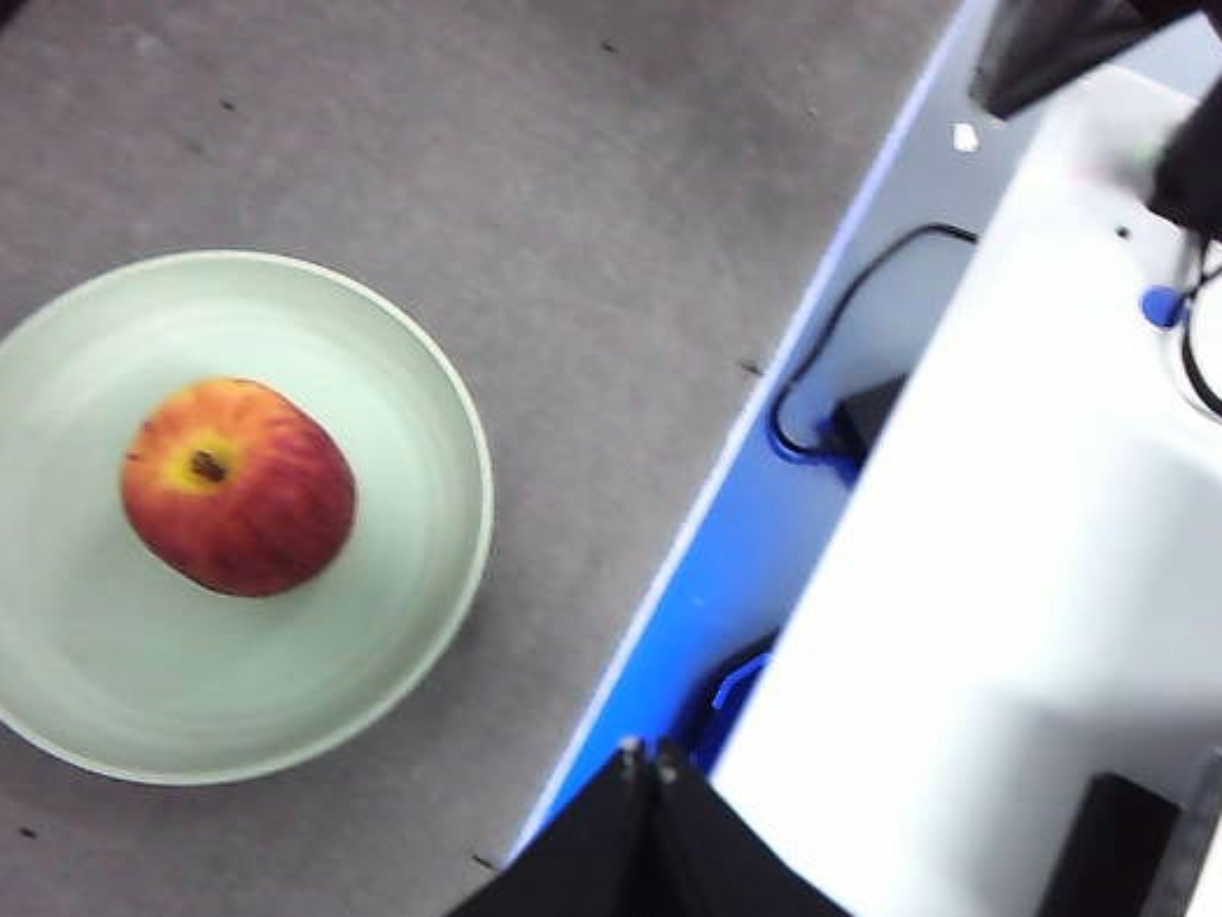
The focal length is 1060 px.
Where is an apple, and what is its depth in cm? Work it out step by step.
Position in the image: (239, 491)
Edge pixels: (147, 418), (328, 562)
Size in pixels = sqrt((328 - 147)^2 + (562 - 418)^2) = 231 px
Physical size: about 7.5 cm
Distance = focal length * physical size / size in pixels = 1060 * 7.5 / 231 = 34.4 cm
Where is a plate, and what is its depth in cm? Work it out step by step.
Position in the image: (141, 675)
Edge pixels: (205, 253), (205, 782)
Size in pixels = 782 - 253 = 529 px
Physical size: about 20.1 cm
Distance = focal length * physical size / size in pixels = 1060 * 20.1 / 529 = 40.3 cm
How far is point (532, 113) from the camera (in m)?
0.46
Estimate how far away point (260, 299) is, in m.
0.41
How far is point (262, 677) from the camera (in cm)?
38.3
